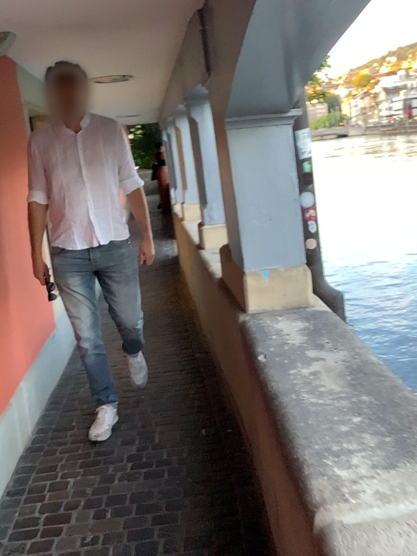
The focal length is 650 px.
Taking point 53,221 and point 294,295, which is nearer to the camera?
point 294,295

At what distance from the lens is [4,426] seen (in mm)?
3052

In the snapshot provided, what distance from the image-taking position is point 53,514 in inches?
108

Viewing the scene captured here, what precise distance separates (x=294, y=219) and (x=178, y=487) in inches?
50.2

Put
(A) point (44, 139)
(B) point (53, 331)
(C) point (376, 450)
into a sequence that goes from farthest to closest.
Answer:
(B) point (53, 331) → (A) point (44, 139) → (C) point (376, 450)

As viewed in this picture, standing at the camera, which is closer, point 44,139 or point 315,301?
point 315,301

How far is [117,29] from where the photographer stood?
3.19 meters

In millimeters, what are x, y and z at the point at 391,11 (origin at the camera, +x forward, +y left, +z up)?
(1501, -437, 634)

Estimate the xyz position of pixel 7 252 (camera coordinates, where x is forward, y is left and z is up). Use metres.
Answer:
(3.53, 1.09, 0.14)

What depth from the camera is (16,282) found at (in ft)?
11.9

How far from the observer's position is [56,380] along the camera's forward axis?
14.0 ft

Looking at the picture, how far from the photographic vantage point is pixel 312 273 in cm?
308

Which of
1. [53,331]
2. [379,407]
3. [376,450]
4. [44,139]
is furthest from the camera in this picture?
[53,331]

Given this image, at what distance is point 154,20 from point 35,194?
3.77 feet

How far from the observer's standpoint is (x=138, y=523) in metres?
2.61

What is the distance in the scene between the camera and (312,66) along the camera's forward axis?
2.02 meters

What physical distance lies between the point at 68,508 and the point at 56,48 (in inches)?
92.0

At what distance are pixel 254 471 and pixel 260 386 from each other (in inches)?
11.6

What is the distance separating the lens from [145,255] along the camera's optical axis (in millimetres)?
3624

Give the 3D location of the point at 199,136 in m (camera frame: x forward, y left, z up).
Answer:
(4.46, 0.06, 0.98)

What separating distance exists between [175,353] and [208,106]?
7.80 feet

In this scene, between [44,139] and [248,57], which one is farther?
[44,139]

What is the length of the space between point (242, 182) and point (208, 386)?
1.53m
